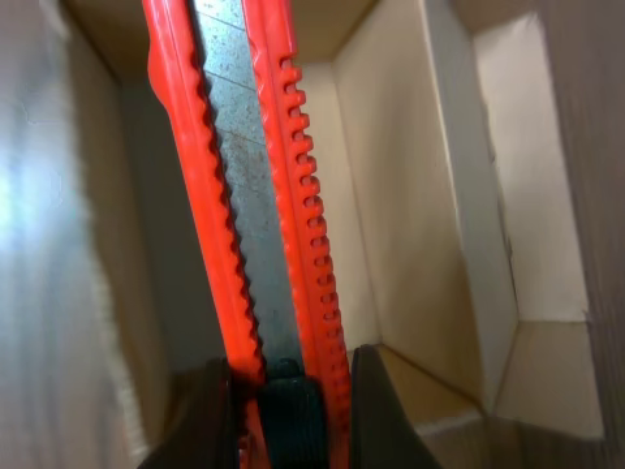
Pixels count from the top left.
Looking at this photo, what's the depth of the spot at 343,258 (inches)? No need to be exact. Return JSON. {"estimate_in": 10}
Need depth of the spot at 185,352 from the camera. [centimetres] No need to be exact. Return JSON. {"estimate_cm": 24}
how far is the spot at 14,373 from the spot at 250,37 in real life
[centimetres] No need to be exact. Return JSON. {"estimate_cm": 24}
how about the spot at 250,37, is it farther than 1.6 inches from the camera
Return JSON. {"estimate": true}
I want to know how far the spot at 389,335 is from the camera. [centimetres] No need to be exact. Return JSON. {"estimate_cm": 26}
